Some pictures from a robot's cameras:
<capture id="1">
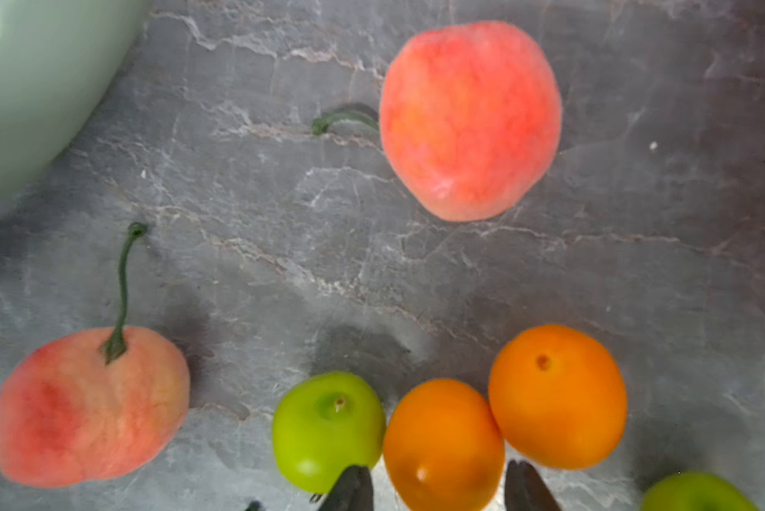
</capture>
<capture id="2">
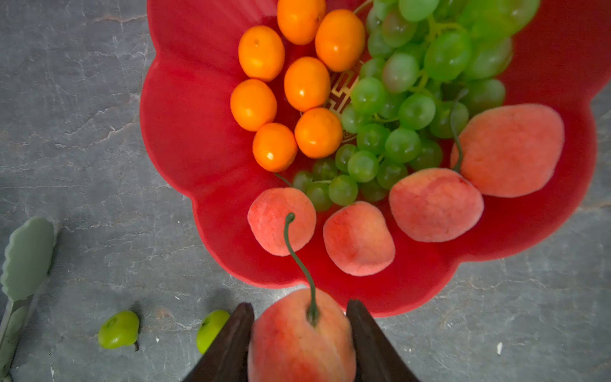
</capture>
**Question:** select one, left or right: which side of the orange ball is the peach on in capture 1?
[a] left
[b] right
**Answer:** [a] left

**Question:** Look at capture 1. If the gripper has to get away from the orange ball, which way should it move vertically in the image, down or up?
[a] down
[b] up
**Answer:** [a] down

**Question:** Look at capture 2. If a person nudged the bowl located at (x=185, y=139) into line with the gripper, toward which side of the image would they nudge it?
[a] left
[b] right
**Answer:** [b] right

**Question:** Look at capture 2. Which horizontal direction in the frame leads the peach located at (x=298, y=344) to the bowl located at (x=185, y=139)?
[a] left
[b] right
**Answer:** [a] left

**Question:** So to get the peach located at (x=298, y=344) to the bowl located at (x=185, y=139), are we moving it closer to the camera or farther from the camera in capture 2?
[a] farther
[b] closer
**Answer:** [a] farther

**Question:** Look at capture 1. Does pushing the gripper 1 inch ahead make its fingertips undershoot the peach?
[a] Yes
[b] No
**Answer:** [b] No

